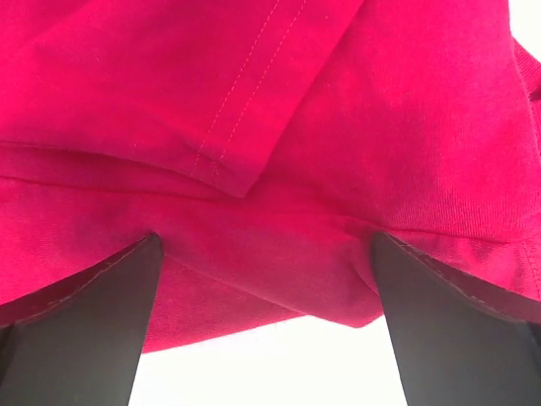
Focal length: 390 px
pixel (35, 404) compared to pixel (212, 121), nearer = pixel (35, 404)
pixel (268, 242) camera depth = 14.8 centimeters
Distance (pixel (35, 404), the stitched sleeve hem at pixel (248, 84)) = 10.7 centimeters
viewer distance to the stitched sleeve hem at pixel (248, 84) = 13.4 centimeters
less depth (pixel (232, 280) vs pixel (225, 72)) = pixel (225, 72)
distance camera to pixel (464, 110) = 13.2 centimeters
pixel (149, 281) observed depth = 13.5 centimeters
